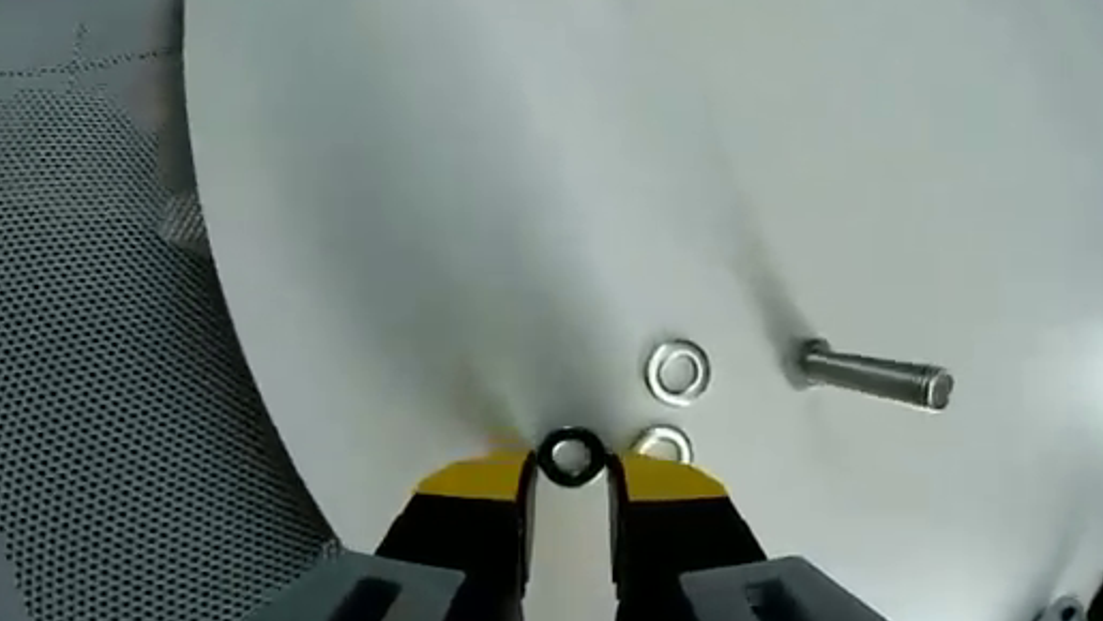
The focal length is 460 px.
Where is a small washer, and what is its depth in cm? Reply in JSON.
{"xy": [669, 352], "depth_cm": 12.8}
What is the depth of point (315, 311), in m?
0.130
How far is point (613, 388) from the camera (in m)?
0.128
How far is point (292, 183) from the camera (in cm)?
13.5
